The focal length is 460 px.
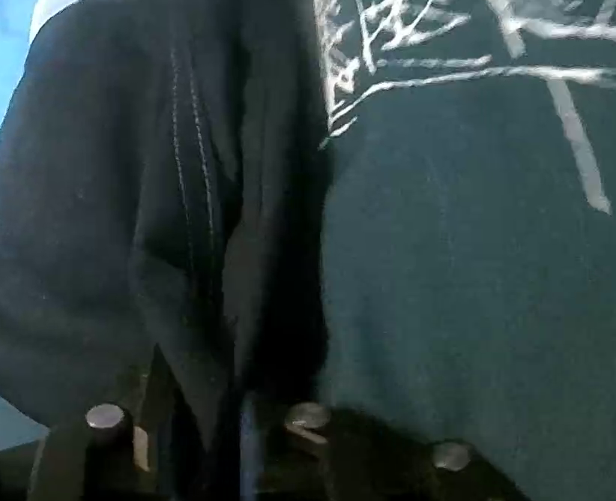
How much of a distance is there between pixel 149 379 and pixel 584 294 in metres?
0.08

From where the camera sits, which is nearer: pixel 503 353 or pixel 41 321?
pixel 503 353

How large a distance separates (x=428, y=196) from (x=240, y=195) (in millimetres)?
46

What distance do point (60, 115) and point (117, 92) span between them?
34 millimetres

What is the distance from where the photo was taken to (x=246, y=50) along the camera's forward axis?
11.5 centimetres

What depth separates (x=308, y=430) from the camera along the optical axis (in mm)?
78

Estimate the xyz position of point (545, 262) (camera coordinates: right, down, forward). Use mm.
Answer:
(38, 2, 66)

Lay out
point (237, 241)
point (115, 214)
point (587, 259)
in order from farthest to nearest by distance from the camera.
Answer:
point (115, 214)
point (237, 241)
point (587, 259)

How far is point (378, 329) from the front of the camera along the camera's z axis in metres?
0.09

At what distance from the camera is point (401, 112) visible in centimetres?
9.2

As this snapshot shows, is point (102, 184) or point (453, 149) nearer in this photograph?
point (453, 149)

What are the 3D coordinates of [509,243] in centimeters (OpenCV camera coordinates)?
(3.4, -0.1, 7.1)

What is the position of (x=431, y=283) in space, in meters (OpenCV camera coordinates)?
(0.023, 0.006, 0.081)

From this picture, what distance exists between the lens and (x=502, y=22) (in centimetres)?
7.7

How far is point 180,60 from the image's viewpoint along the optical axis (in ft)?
0.38

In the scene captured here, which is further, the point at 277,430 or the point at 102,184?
the point at 102,184

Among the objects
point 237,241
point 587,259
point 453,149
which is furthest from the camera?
point 237,241

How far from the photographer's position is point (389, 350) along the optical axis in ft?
0.28

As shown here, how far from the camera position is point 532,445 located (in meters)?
0.06

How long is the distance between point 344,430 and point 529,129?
0.06 meters

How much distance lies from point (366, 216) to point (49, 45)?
0.18 meters

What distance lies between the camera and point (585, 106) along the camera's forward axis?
2.50 inches
